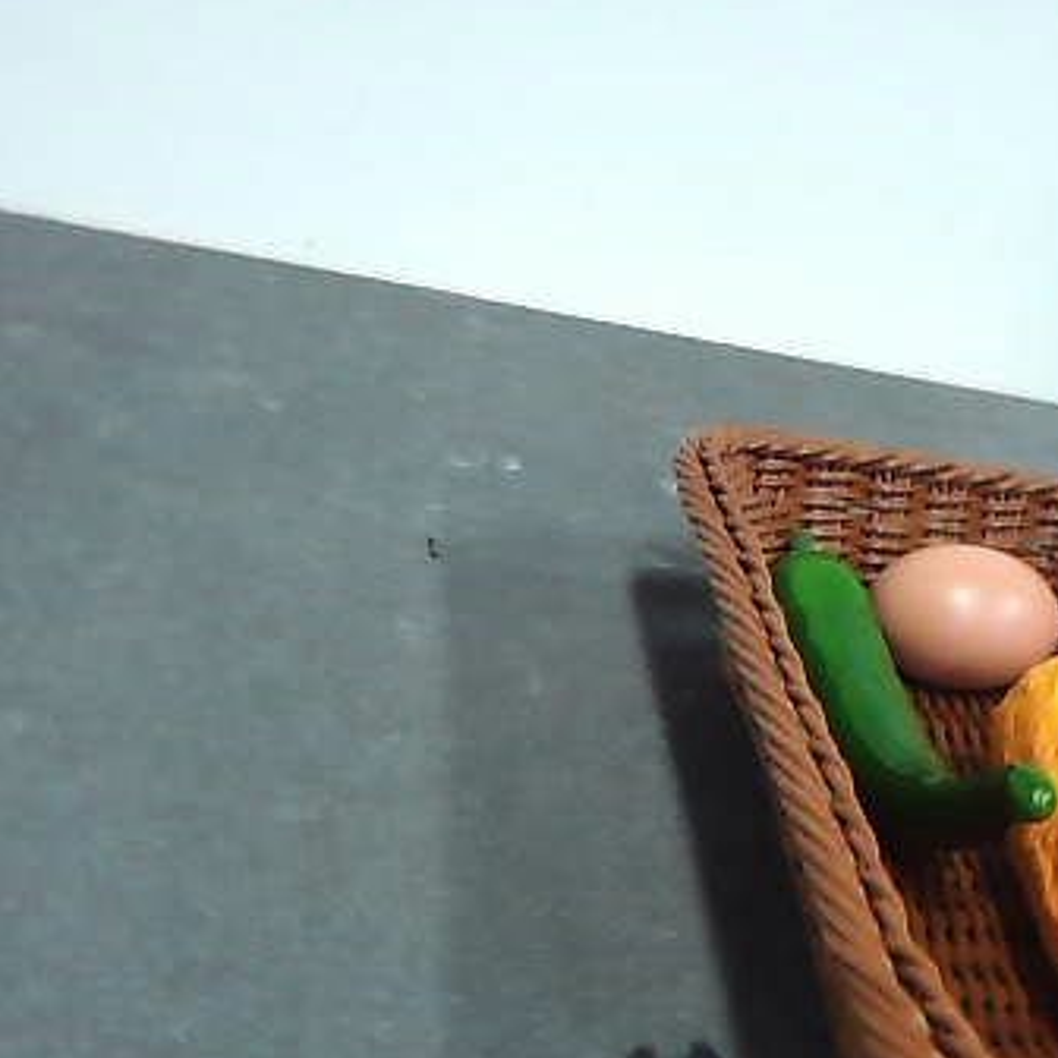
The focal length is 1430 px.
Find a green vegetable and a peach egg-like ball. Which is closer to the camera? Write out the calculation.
Green vegetable: pixel (921, 801), depth ≈ 33.8 cm
Peach egg-like ball: pixel (971, 615), depth ≈ 42.1 cm
Compare the depths: 33.8 < 42.1
Closer to the camera: green vegetable
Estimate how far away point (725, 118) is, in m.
0.686
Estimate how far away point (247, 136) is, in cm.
66.0
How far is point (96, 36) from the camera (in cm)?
62.8
